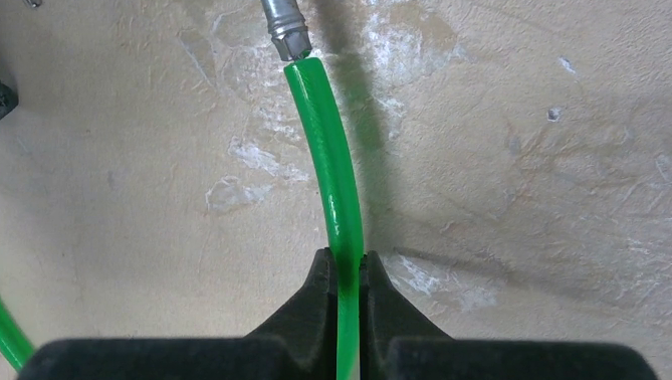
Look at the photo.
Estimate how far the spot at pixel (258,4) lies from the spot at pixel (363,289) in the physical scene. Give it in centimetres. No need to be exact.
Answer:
10 cm
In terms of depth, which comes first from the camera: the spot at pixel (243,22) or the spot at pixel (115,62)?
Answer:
the spot at pixel (243,22)
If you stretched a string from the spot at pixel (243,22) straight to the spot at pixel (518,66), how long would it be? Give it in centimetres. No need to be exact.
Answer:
9 cm
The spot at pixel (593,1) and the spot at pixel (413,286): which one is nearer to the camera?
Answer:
the spot at pixel (593,1)
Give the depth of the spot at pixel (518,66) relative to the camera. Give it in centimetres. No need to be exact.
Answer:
12 cm
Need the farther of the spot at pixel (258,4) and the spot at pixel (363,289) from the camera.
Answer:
the spot at pixel (258,4)
